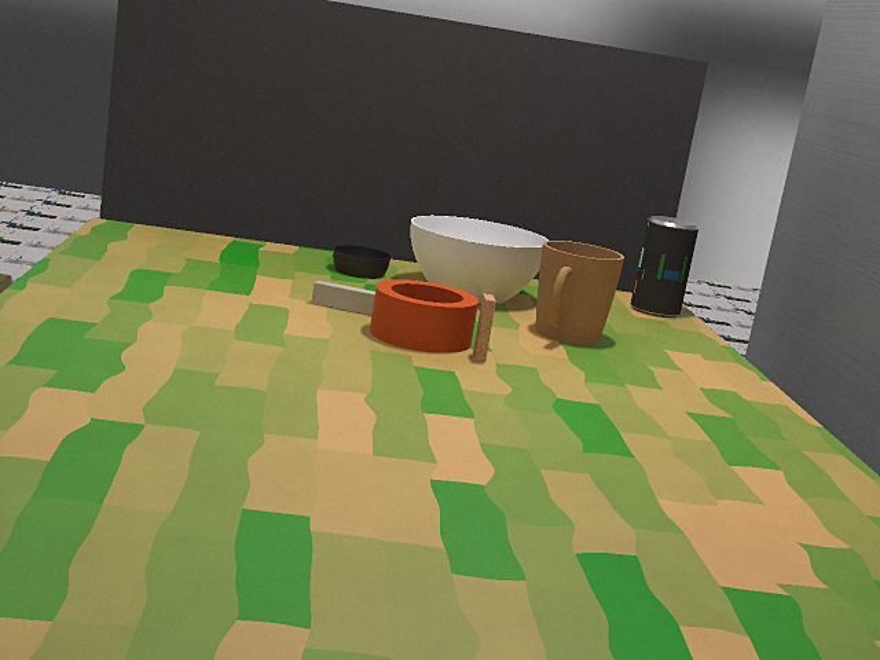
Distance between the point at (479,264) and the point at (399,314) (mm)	228
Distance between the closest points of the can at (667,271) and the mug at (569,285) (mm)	167
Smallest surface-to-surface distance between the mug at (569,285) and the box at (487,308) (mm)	97
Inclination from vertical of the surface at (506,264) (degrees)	15
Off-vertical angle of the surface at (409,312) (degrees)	0
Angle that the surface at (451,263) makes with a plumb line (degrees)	21
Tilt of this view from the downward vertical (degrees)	76
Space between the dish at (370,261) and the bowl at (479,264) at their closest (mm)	33
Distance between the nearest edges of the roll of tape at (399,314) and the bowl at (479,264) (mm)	115
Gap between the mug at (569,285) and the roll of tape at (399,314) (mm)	84
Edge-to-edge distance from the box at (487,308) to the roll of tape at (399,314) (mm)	10
